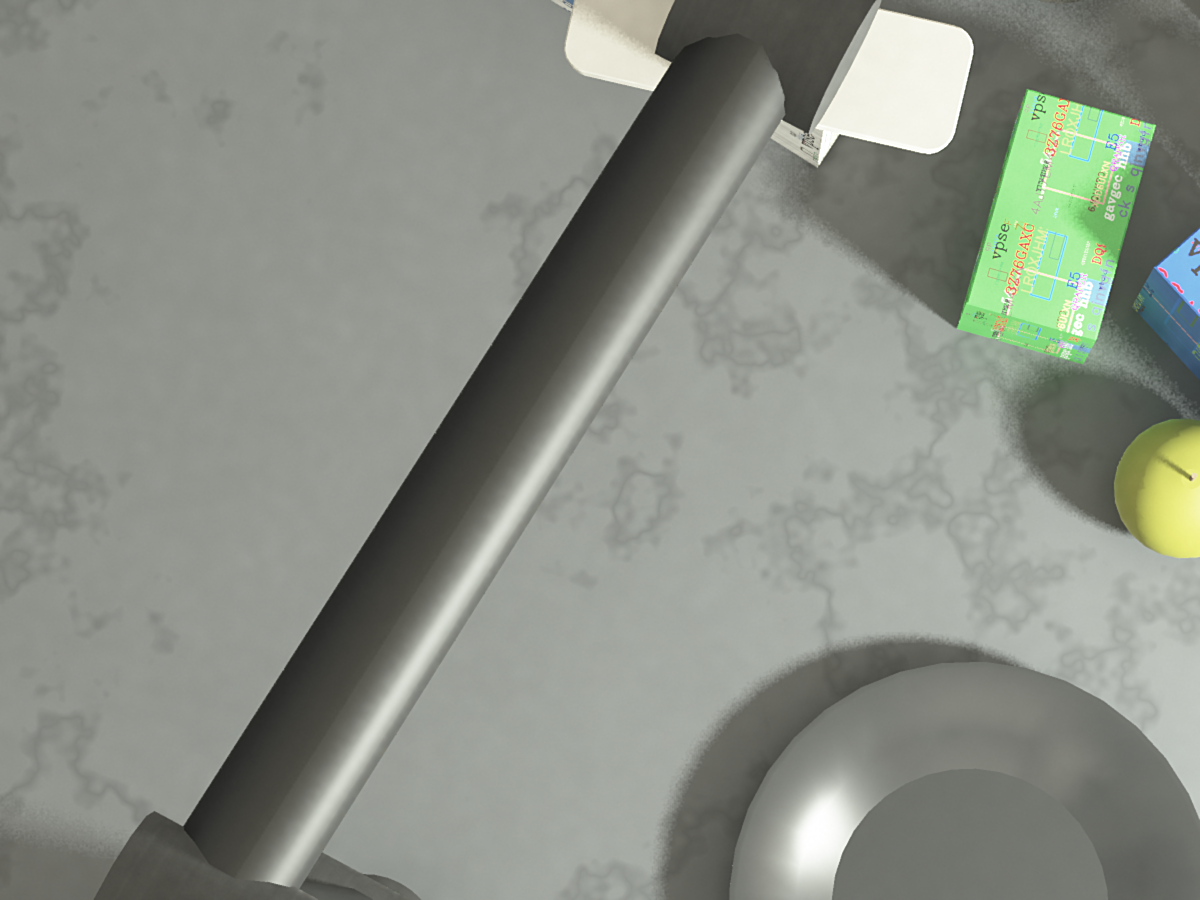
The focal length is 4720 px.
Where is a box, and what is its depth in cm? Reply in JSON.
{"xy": [1056, 226], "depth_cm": 210.8}
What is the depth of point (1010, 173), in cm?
211.2
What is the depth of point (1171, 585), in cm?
214.8
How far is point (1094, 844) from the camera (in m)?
2.126
